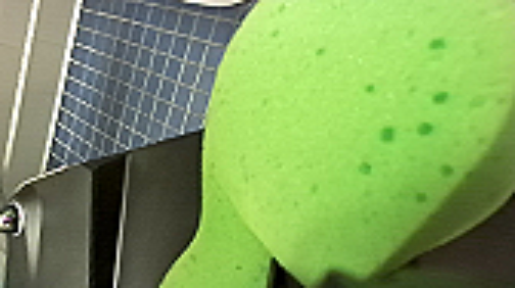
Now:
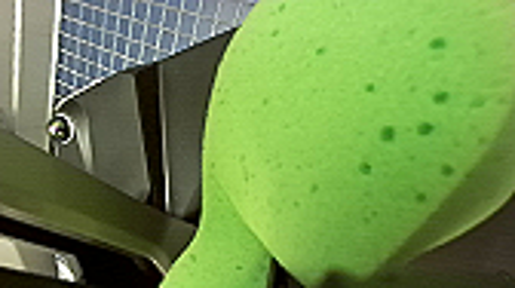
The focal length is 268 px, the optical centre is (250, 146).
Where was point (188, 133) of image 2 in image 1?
[146, 249]
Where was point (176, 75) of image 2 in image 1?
[143, 172]
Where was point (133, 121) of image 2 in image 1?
[83, 226]
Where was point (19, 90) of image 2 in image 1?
[14, 147]
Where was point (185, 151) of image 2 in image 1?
[139, 272]
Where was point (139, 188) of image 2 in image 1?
out of view
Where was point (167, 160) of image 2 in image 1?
[118, 278]
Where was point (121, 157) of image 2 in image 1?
[64, 269]
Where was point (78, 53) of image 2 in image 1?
[76, 114]
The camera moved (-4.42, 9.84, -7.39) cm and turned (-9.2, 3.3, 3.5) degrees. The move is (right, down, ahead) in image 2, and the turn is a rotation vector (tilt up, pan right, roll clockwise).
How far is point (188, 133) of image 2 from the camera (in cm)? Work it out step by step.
In image 1: (146, 249)
Lens distortion: small
With the camera's turn undone = (146, 249) rotated by (9.2, -3.3, -3.5) degrees = (139, 210)
Shift in y = 210 − 133 = 77 px
Pixels from centre = 210 − 146 = 64 px
Depth = (focal length × move down − pixels from centre × move ahead) / shift = (268 × 9.84 − 64 × (-7.39)) / 77 = (2637.12 − (-472.96)) / 77 = 3110.08 / 77 = 40.4 cm
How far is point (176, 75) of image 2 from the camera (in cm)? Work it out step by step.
In image 1: (143, 172)
Lens distortion: small
With the camera's turn undone = (143, 172) rotated by (9.2, -3.3, -3.5) degrees = (126, 136)
Shift in y = 136 − 75 = 61 px
Pixels from centre = 136 − 146 = -10 px
Depth = (focal length × move down − pixels from centre × move ahead) / shift = (268 × 9.84 − (-10) × (-7.39)) / 61 = (2637.12 − 73.9) / 61 = 2563.22 / 61 = 42.0 cm
